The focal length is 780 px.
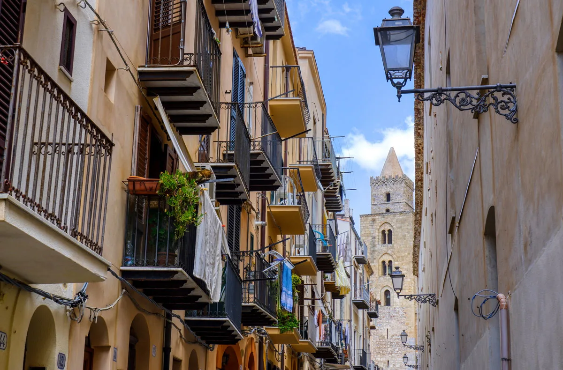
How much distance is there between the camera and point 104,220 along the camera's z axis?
8.49 metres

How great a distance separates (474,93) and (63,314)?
5926 mm

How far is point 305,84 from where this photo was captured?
1233 inches

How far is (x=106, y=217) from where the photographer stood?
9750 millimetres

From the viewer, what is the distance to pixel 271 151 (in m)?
19.6

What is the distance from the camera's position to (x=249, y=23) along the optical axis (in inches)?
656

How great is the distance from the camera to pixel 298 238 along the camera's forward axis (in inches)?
1128

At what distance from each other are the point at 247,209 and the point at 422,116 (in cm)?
1091

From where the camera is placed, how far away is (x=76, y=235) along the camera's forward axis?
7.61 m

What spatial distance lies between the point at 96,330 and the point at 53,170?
249 cm

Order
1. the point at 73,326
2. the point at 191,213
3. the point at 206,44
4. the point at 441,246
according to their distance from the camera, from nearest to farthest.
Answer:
1. the point at 73,326
2. the point at 191,213
3. the point at 206,44
4. the point at 441,246

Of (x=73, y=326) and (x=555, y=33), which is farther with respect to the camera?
(x=73, y=326)

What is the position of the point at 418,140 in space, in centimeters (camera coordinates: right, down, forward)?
(528, -172, 3006)

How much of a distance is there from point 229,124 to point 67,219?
7924 mm

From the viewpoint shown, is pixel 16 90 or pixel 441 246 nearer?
pixel 16 90

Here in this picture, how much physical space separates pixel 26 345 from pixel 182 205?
2951mm

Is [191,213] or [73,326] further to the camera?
[191,213]

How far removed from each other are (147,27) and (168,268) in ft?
12.4

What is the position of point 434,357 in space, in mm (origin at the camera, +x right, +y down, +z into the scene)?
(4732, 5326, 24125)

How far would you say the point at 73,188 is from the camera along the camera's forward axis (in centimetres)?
755

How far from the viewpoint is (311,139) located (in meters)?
32.0

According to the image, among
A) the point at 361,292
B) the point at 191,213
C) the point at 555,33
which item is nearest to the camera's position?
the point at 555,33

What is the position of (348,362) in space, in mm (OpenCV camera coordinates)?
(3793, 10004, 44000)
